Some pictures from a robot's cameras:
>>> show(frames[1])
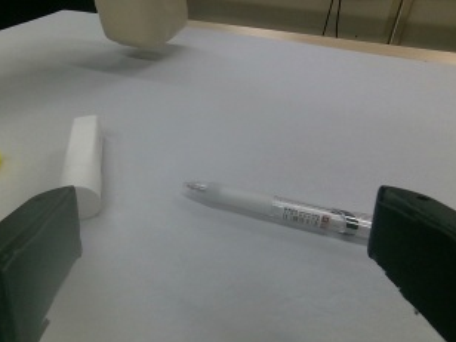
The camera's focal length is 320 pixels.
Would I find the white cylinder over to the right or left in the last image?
left
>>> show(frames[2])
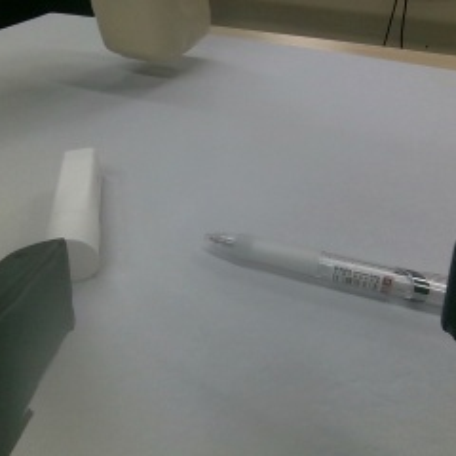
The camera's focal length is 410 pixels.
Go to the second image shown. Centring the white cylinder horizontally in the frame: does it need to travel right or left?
right
